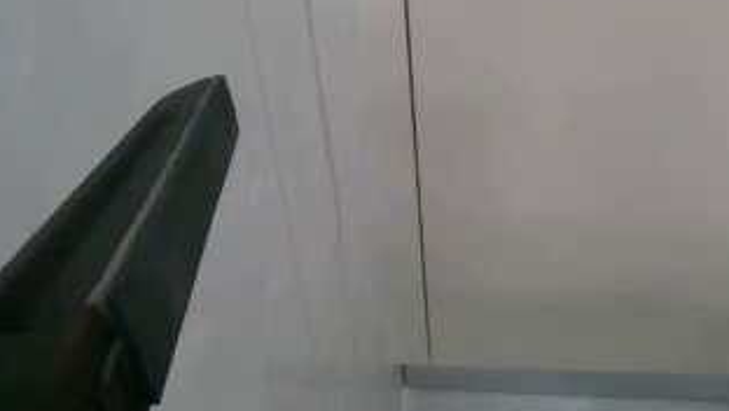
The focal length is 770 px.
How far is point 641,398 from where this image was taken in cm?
82.2

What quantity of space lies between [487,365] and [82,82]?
23.89 inches

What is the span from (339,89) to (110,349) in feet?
1.310

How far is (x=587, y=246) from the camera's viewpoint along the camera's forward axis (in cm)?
63.6

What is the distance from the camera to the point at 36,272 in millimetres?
86

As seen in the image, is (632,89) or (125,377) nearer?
(125,377)

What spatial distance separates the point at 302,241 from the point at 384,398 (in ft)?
1.113

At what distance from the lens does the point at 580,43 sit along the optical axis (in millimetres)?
515

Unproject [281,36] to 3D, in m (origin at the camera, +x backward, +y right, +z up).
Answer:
(-0.359, -0.038, 0.080)

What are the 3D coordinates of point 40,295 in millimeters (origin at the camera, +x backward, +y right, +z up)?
(-85, -33, -9)

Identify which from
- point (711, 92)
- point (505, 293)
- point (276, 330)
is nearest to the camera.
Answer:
point (276, 330)

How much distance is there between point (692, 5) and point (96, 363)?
498 mm

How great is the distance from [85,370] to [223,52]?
23.2cm

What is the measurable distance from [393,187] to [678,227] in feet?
0.786

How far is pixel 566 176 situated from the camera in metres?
0.592

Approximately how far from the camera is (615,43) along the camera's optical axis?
0.511 m

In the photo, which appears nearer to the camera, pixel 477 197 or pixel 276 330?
pixel 276 330

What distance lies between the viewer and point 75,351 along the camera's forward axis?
0.260ft

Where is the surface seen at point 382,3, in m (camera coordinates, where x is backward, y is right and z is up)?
(-0.517, 0.013, 0.140)

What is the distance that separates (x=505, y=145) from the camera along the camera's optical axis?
1.906ft

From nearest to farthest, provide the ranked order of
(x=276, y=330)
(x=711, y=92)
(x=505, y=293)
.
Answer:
(x=276, y=330), (x=711, y=92), (x=505, y=293)

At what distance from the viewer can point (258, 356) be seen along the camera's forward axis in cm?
36.9
